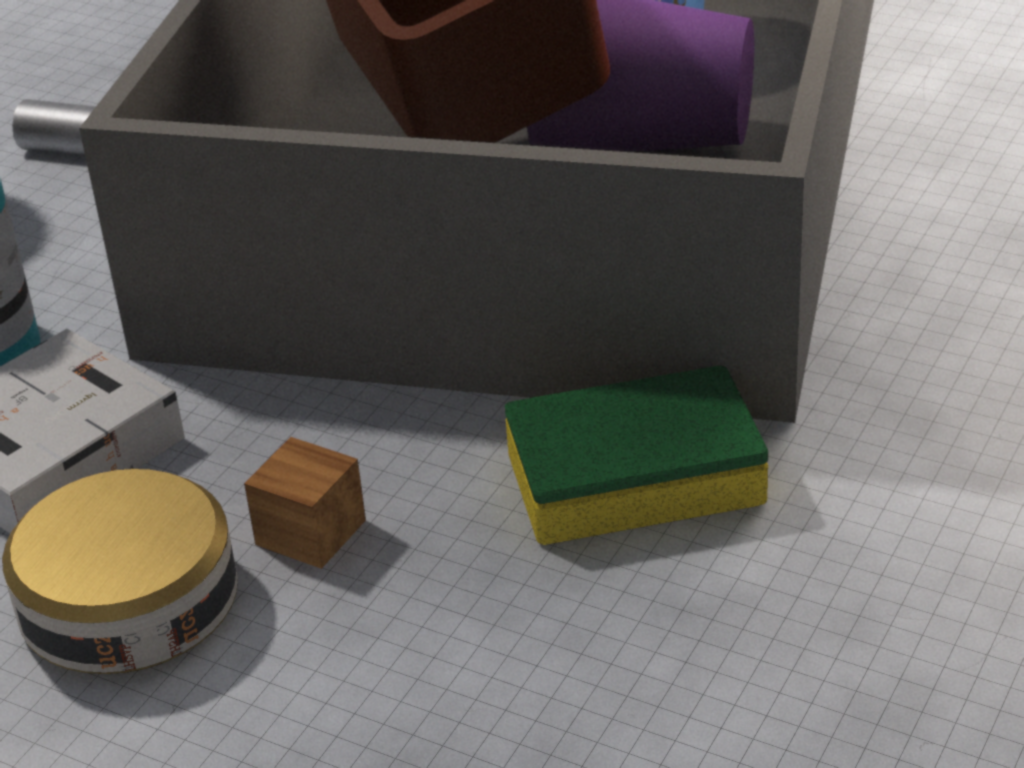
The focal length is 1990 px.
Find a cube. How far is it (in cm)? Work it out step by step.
Location: (305, 502)
Edge pixels: (247, 480), (363, 522)
Apparent size = sqrt((363 - 247)^2 + (522 - 480)^2) = 123 px
Physical size: about 5.1 cm
Depth = focal length * physical size / apparent size = 1990 * 5.1 / 123 = 82.5 cm
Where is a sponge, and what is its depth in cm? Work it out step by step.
Location: (635, 454)
Edge pixels: (515, 475), (758, 431)
Apparent size = sqrt((758 - 515)^2 + (475 - 431)^2) = 247 px
Physical size: about 9.8 cm
Depth = focal length * physical size / apparent size = 1990 * 9.8 / 247 = 79.0 cm
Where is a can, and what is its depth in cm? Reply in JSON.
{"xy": [120, 571], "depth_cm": 73.2}
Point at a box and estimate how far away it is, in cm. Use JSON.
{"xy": [75, 420], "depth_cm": 82.0}
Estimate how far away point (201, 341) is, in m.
0.881
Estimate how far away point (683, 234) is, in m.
0.789
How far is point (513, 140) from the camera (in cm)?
102.7
